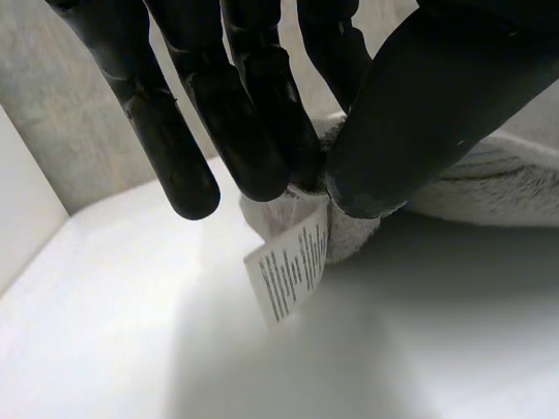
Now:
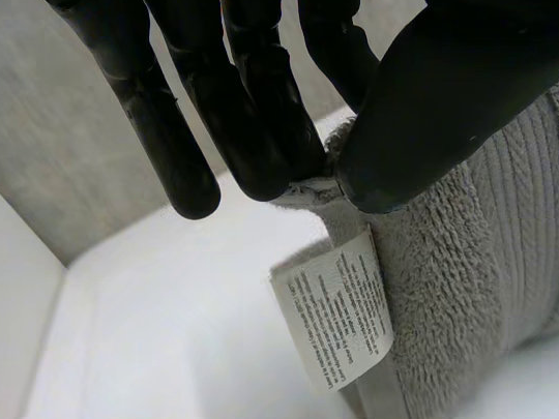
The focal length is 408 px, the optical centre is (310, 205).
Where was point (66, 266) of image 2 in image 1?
[70, 214]
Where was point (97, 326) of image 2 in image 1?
[65, 281]
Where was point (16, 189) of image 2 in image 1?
[29, 119]
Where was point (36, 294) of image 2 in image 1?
[19, 234]
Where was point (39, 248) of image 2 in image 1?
[42, 188]
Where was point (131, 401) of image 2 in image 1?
[51, 385]
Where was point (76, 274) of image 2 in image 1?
[74, 223]
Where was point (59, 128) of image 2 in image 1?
[85, 58]
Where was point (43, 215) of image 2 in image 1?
[55, 154]
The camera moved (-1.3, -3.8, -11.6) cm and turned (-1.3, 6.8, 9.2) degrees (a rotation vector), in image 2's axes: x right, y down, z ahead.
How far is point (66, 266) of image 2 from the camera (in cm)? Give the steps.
Same point in image 1: (70, 214)
Lens distortion: small
With the camera's turn undone = (70, 214) rotated by (1.3, -6.8, -9.2) degrees = (4, 251)
Parallax in x = 4 - 66 = -62 px
Pixels from centre = 4 - 310 = -306 px
Depth = (focal length * move right - pixels from centre * move ahead) / parallax = (408 * (-1.3) - (-306) * (-11.6)) / (-62) = (-530.4 - 3549.6) / (-62) = -4080 / (-62) = 65.8 cm
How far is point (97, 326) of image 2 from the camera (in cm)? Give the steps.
Same point in image 1: (65, 281)
Lens distortion: small
With the camera's turn undone = (65, 281) rotated by (1.3, -6.8, -9.2) degrees = (12, 322)
Parallax in x = 12 - 97 = -85 px
Pixels from centre = 12 - 310 = -298 px
Depth = (focal length * move right - pixels from centre * move ahead) / parallax = (408 * (-1.3) - (-298) * (-11.6)) / (-85) = (-530.4 - 3456.8) / (-85) = -3987.2 / (-85) = 46.9 cm
